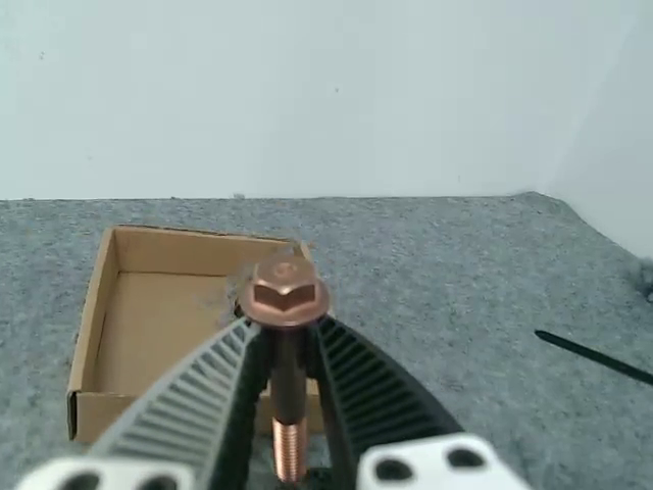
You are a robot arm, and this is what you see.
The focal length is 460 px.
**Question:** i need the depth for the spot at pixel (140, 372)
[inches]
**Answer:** 11.5 in

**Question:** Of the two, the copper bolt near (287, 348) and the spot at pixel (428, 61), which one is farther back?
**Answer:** the spot at pixel (428, 61)

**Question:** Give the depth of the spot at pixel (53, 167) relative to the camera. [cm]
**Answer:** 40.7 cm

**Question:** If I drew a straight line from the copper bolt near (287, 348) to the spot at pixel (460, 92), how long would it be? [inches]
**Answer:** 19.2 in

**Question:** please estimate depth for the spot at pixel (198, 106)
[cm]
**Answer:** 42.3 cm

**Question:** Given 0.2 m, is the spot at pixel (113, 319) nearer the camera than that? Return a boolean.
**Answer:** false

